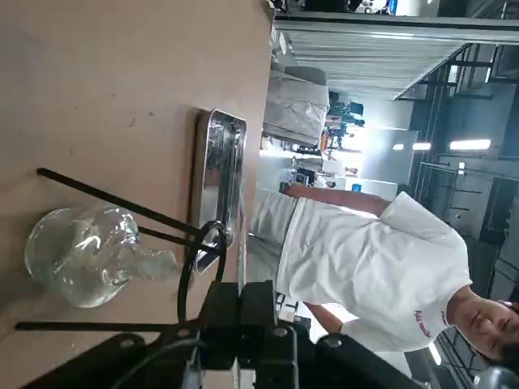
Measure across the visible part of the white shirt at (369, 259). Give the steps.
True size ~ 52.9 cm
Edges: (295, 211), (445, 309)
Size in the image = sqrt((445 - 295)**2 + (309 - 211)**2) = 179 px
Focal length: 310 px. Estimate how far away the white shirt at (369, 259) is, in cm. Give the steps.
Depth = focal length * true size / size in the image = 310 * 52.9 / 179 = 91.6 cm
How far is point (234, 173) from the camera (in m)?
0.652
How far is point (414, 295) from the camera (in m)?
0.929
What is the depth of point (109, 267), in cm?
22.0
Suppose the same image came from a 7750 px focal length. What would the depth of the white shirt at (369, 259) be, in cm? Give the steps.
Depth = focal length * true size / size in the image = 7750 * 52.9 / 179 = 2290.4 cm
